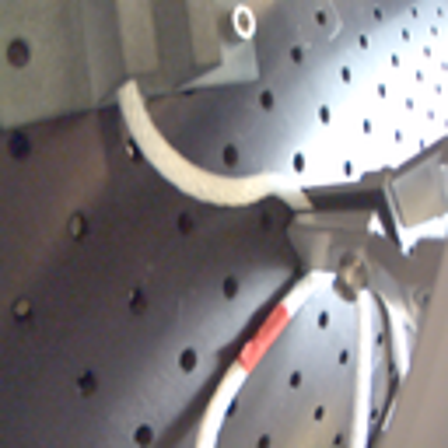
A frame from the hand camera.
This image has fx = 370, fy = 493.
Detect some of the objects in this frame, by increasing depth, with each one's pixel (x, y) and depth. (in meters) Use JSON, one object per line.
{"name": "gray metal bracket", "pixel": [64, 57], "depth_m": 0.090}
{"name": "white cable", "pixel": [201, 183], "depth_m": 0.107}
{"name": "white cable", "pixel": [211, 421], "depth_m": 0.120}
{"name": "red tape", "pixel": [274, 323], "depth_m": 0.136}
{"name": "white rope", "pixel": [292, 302], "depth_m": 0.141}

